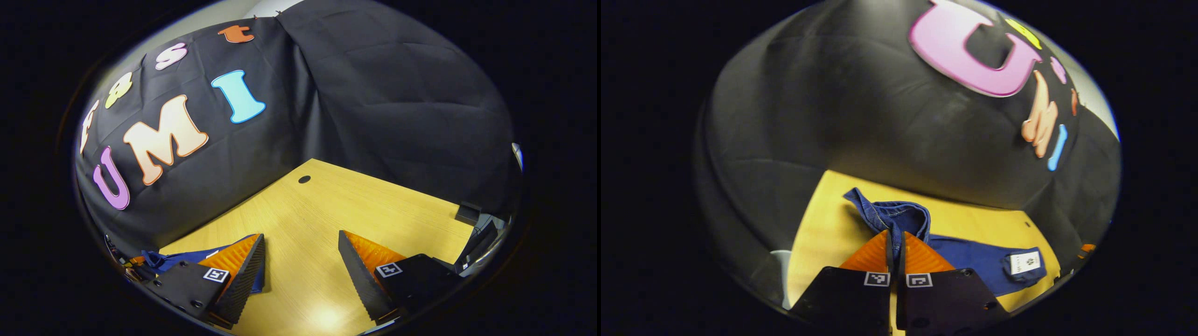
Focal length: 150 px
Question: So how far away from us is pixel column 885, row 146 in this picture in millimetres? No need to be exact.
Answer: about 325mm

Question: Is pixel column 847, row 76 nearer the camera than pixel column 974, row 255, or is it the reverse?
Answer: pixel column 847, row 76

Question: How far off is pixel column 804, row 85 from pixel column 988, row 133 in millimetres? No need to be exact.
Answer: about 428mm

